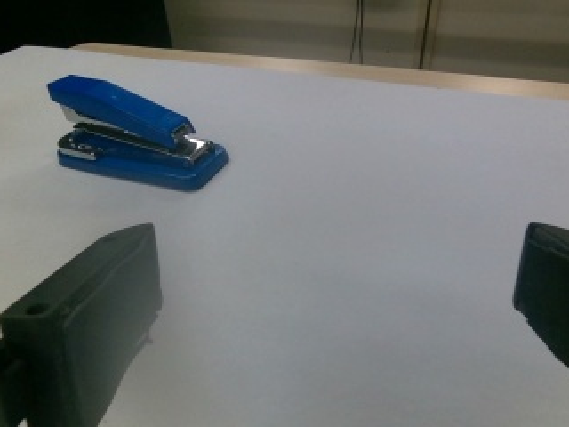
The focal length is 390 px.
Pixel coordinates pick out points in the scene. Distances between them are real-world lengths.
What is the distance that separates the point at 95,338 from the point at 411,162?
9.68 inches

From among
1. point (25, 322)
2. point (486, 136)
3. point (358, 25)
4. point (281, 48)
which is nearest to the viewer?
point (25, 322)

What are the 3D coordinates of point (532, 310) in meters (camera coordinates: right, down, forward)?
(0.055, 0.022, 0.083)

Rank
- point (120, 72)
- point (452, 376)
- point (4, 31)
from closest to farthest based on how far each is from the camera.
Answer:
point (452, 376) < point (120, 72) < point (4, 31)

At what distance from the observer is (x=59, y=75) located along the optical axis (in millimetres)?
473

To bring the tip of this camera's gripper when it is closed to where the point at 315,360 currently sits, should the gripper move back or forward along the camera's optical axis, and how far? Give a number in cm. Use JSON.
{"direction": "forward", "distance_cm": 5.2}

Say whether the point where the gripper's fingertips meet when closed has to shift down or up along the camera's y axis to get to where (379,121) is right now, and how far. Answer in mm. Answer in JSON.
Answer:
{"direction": "up", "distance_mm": 83}

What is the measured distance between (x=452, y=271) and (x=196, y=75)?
1.166ft

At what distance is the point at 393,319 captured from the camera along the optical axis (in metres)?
0.176

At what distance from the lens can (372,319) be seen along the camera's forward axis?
17.7 cm

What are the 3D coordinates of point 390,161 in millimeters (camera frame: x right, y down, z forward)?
(77, -38, 276)

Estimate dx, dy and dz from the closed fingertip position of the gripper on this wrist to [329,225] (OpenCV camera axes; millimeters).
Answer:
(13, 0, 117)

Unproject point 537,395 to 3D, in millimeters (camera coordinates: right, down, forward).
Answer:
(98, 70, 144)

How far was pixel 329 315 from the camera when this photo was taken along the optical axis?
18.0 cm

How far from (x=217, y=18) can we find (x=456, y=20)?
88.4 centimetres

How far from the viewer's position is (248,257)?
0.215 metres

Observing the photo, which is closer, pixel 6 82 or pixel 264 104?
pixel 264 104

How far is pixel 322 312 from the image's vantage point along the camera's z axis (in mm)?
182

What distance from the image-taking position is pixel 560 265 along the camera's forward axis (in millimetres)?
74

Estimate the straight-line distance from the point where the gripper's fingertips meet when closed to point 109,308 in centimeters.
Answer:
6.2

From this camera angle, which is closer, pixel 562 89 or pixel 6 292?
pixel 6 292

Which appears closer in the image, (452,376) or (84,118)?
(452,376)

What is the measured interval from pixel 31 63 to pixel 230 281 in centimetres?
49.6

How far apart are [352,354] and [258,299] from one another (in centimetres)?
5.3

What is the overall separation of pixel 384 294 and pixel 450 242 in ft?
0.174

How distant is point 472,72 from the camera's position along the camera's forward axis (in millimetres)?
1337

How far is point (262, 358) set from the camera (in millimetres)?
168
